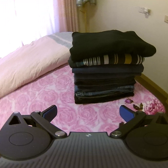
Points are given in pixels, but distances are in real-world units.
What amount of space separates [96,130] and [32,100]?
1.354 ft

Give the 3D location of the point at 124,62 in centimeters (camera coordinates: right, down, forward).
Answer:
(16.2, -8.9, 35.6)

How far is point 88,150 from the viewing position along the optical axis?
47 millimetres

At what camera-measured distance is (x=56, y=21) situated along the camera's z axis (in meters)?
1.126

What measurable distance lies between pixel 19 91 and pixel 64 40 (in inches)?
23.12

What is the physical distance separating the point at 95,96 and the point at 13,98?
0.555m

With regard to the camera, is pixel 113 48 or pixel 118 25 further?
pixel 118 25

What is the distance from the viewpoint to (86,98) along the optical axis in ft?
1.619

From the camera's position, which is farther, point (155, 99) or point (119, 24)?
point (119, 24)

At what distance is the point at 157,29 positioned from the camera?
769 mm

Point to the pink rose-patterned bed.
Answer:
(41,95)

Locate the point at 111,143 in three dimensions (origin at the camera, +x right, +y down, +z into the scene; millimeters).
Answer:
(17, 38, 53)

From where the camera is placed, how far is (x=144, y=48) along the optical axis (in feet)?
1.024

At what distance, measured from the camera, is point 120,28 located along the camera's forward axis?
3.887 feet

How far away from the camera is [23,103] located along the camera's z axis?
518mm

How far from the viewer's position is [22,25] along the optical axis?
0.888m

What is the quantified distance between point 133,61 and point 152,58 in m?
0.966

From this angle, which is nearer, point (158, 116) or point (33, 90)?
point (158, 116)
